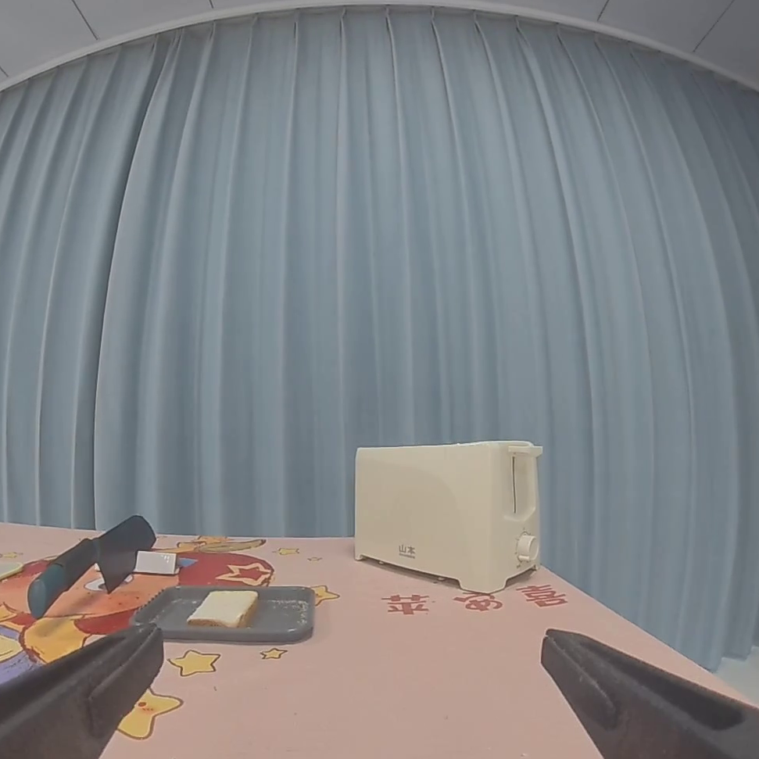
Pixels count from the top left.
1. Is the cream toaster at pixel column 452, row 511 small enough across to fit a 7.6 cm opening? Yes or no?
no
